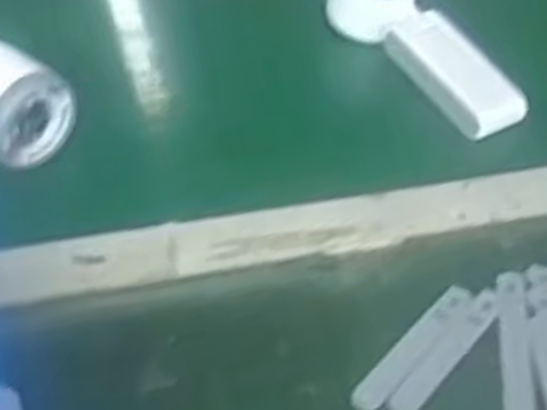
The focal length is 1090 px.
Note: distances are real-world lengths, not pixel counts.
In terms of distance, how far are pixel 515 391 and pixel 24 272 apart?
26.3 cm

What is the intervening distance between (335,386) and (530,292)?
0.413ft

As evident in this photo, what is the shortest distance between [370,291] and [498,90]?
0.650 ft

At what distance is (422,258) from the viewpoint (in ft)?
2.00

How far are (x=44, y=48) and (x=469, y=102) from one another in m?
0.33

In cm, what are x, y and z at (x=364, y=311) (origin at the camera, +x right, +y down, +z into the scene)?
(4.8, 5.7, 57.6)

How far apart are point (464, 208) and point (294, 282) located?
0.12m

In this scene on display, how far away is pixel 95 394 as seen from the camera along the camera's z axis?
527 millimetres

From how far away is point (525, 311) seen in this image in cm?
57.6

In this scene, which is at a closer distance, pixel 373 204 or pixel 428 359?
pixel 428 359

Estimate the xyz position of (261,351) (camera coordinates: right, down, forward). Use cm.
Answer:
(-0.6, 7.4, 55.2)

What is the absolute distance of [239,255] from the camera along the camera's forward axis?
59.8 centimetres

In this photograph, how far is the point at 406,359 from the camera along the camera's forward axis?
554mm

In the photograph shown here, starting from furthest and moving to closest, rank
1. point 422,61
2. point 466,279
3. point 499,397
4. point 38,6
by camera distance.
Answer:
point 38,6 > point 422,61 > point 466,279 > point 499,397

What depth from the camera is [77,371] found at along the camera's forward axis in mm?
536

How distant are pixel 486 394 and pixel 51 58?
0.46 m

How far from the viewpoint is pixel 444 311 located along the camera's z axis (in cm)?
57.5

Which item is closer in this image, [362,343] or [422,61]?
[362,343]

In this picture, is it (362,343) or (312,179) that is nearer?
(362,343)

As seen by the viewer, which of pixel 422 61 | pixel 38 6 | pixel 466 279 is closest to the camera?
pixel 466 279

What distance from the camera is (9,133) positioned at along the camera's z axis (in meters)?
0.61

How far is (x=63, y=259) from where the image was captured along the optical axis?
0.59m

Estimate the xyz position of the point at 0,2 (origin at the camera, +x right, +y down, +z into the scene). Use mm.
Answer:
(-200, -149, 826)
